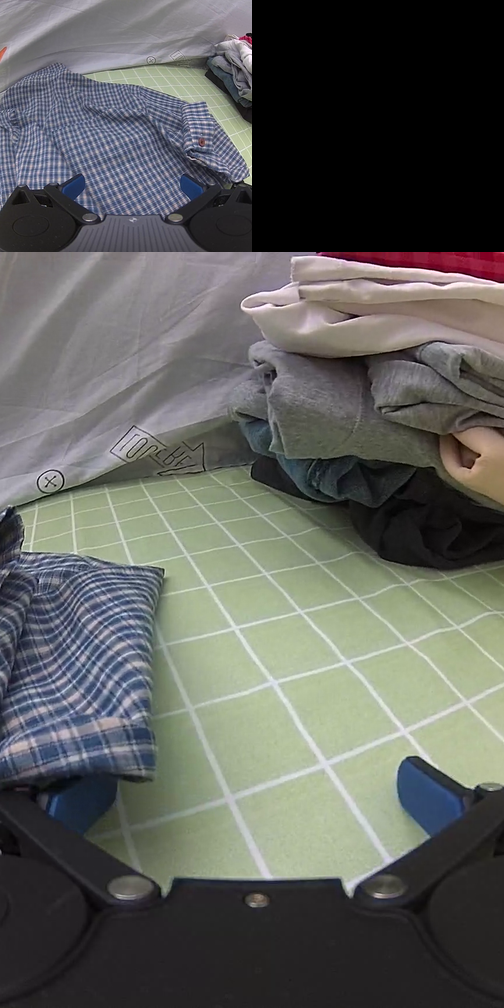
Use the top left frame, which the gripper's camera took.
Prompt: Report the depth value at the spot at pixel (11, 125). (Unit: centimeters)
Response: 22.0

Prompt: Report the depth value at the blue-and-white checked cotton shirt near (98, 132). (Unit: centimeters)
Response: 24.2

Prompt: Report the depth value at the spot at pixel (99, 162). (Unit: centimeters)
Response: 21.4

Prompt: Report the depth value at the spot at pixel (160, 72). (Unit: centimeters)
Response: 40.8

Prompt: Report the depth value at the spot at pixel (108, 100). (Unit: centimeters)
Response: 30.3

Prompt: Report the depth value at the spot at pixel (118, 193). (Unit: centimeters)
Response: 19.0

